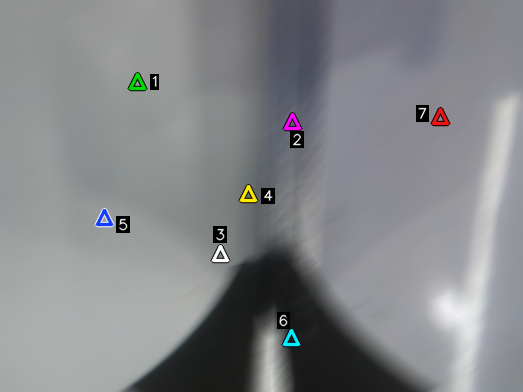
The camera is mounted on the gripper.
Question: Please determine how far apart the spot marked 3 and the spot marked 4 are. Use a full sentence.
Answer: Between the spot marked 3 and the spot marked 4, the distance is 2.3 centimeters.

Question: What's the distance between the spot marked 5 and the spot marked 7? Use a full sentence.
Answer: Measured in 3D, the distance from the spot marked 5 to the spot marked 7 is 9.4 centimeters.

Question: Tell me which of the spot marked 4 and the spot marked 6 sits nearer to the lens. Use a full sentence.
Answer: Of the spot marked 6 and the spot marked 4, the one nearer the lens is the spot marked 6.

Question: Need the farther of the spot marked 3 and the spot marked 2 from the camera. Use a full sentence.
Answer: Of the pair the spot marked 3 and the spot marked 2, the one farther out is the spot marked 3.

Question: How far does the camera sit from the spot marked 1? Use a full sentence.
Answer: Measured from the camera, the spot marked 1 is 10.3 centimeters away.

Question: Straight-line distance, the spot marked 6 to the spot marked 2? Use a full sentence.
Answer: The segment joining the spot marked 6 and the spot marked 2 has a length of 5.1 centimeters.

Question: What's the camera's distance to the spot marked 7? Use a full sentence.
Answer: Seen from the camera, the spot marked 7 lies at a depth of 11.0 centimeters.

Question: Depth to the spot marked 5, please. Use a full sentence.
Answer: The spot marked 5 lies at roughly 11.2 centimeters from the camera.

